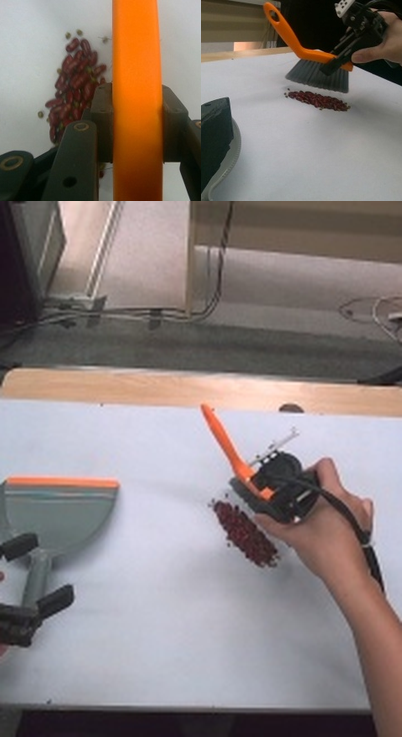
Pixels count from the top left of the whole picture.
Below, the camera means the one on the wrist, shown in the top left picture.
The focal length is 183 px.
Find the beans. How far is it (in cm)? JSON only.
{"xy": [72, 88], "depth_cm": 15.7}
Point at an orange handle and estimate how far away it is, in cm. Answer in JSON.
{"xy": [136, 63], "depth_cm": 6.9}
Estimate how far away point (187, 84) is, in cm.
18.2
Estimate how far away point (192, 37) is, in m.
0.190
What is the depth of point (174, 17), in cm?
18.9
